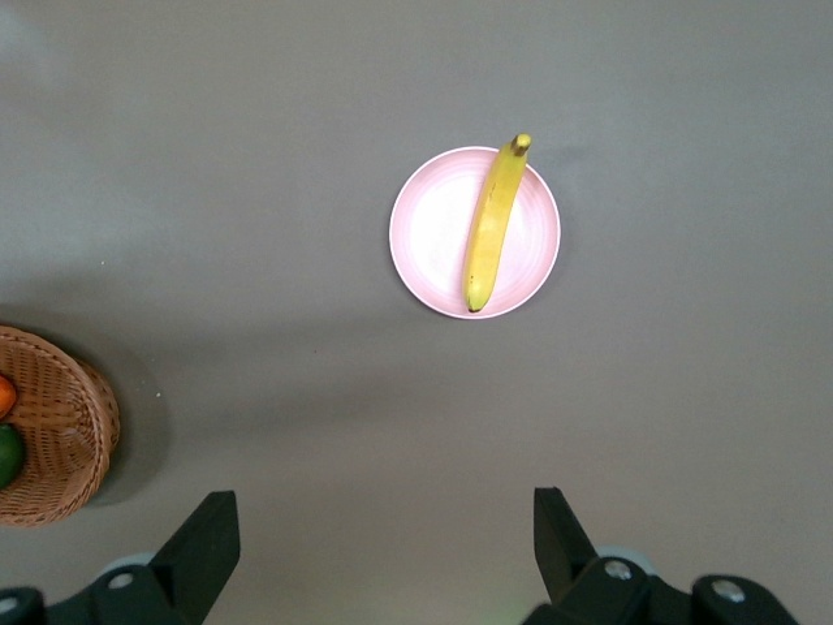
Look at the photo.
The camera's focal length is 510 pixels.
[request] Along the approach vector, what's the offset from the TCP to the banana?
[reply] 402 mm
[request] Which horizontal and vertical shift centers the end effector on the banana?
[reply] 101 mm to the right; 147 mm up
